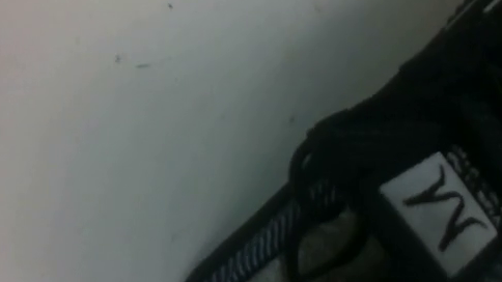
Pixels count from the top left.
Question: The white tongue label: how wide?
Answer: roughly 2.7cm

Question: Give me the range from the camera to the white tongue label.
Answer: roughly 15.9cm

